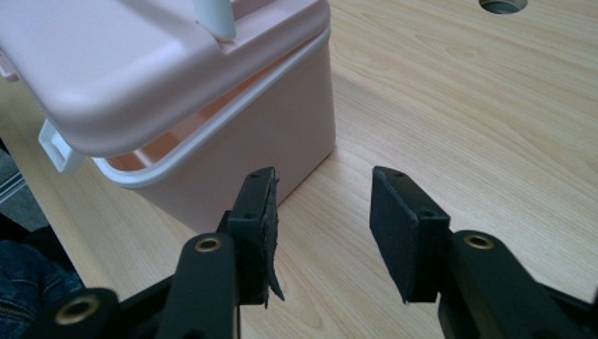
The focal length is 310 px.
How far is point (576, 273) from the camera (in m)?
0.209
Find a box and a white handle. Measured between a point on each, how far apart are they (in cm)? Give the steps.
Box: at (189, 109), depth ≈ 14.4 cm
White handle: at (215, 16), depth ≈ 13.5 cm
Offset across the image ≈ 4.2 cm
Depth offset = 14.4 - 13.5 = 0.9 cm
Distance = √(offset across the image² + depth offset²) = √(4.2² + 0.9²) = 4.3 cm
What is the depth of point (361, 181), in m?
0.271
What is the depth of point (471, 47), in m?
0.325
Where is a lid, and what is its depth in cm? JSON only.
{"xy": [123, 67], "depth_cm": 12.6}
